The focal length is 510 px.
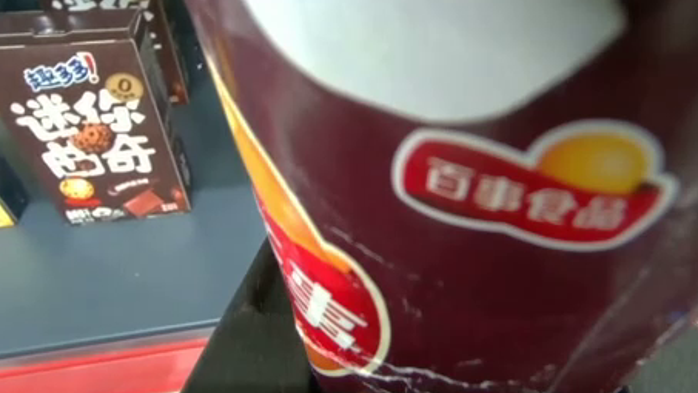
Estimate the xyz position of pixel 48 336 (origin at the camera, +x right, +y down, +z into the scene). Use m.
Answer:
(-0.186, 0.087, 0.338)

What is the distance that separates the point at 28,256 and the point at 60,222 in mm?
32

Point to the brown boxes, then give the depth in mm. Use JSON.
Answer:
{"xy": [77, 120], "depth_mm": 331}

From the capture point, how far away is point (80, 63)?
306mm

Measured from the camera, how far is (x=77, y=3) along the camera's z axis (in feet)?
1.361

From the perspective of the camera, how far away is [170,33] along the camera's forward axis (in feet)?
1.470

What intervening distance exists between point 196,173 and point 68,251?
0.108 meters

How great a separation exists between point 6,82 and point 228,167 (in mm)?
168

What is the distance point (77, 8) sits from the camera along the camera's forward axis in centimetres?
41.7

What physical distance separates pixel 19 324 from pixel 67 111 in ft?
0.455

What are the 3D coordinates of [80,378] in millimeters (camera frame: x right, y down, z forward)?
(-162, 110, 328)

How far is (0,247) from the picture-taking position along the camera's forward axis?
15.13 inches

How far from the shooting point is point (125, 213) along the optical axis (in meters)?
0.394

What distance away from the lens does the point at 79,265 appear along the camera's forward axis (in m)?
0.373

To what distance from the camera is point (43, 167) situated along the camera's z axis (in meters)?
0.355
